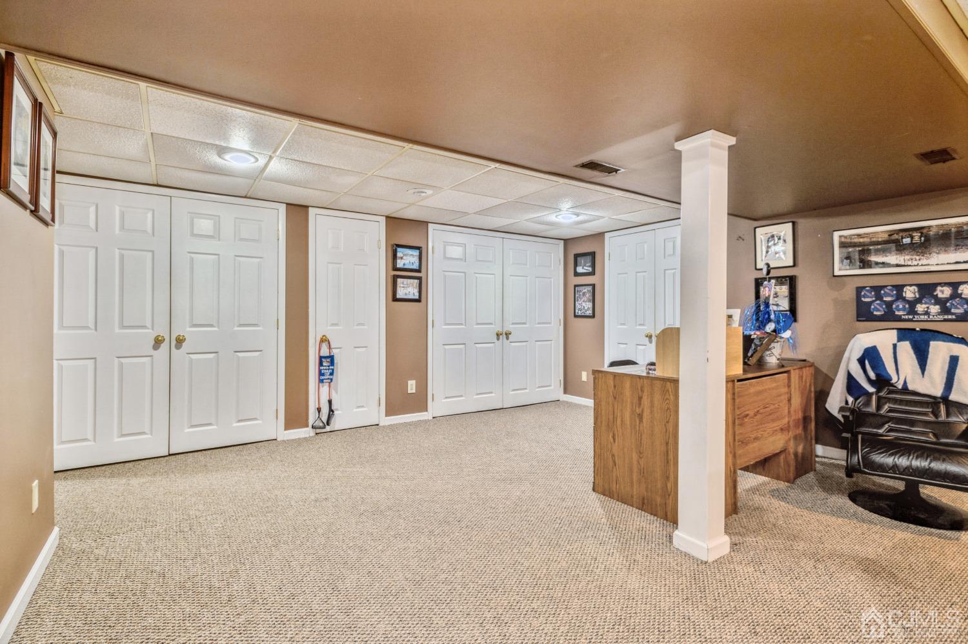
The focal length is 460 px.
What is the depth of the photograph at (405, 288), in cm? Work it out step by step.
Edges: (392, 288), (422, 288)
Physical size ≈ 30.5 cm
Size in the image = 422 − 392 = 30 px
Depth = focal length × physical size / size in the image = 460 × 30.5 / 30 = 467.7 cm
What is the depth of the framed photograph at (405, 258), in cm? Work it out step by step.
Edges: (392, 258), (422, 258)
Physical size ≈ 30.1 cm
Size in the image = 422 − 392 = 30 px
Depth = focal length × physical size / size in the image = 460 × 30.1 / 30 = 461.5 cm
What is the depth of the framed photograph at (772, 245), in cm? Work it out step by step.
Edges: (775, 223), (774, 268)
Physical size ≈ 37.6 cm
Size in the image = √((775 − 774)² + (268 − 223)²) = 45 px
Depth = focal length × physical size / size in the image = 460 × 37.6 / 45 = 384.4 cm
